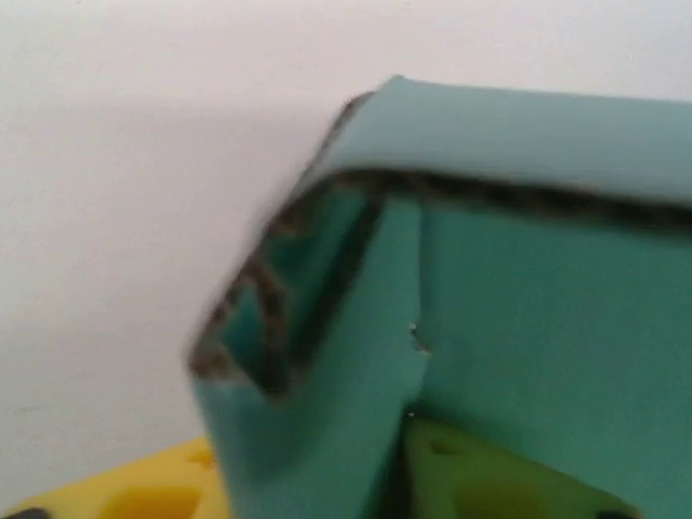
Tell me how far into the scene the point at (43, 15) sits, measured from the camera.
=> About 15.5cm
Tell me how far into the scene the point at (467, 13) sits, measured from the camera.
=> About 19.2cm
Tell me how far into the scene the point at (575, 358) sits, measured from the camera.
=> About 9.7cm
